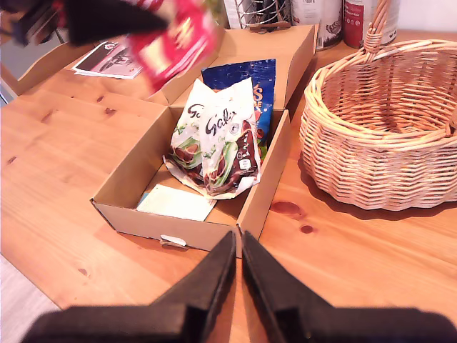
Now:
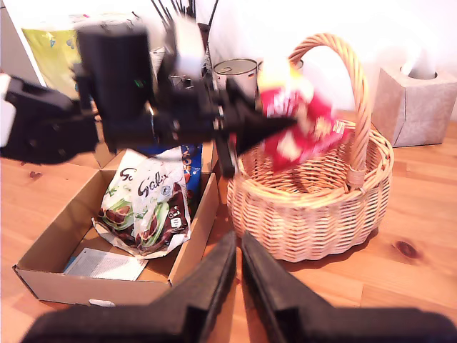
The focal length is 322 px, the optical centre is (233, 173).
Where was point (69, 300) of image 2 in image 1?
[143, 233]
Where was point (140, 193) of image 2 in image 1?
[208, 131]
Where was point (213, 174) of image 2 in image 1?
[286, 110]
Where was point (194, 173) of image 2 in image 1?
[265, 110]
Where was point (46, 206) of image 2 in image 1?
[121, 141]
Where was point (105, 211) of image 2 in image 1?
[174, 149]
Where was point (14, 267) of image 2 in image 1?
[91, 200]
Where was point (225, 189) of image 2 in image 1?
[298, 125]
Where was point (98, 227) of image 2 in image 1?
[168, 165]
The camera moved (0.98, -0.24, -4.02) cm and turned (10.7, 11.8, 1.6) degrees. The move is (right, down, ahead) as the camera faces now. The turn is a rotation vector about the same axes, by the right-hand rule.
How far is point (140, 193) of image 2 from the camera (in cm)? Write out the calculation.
Match in image 1: (208, 131)
Lens distortion: small
Without the rotation = (208, 131) rotated by (-10.7, -11.8, -1.6) degrees = (139, 193)
Disparity in x = 139 - 140 = -1 px, too small to triangulate
Depth: about 44.3 cm
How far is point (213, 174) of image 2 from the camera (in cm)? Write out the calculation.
Match in image 1: (286, 110)
Lens distortion: small
Without the rotation = (286, 110) rotated by (-10.7, -11.8, -1.6) degrees = (218, 171)
Disparity in x = 218 - 213 = 5 px, too small to triangulate
Depth: about 49.6 cm
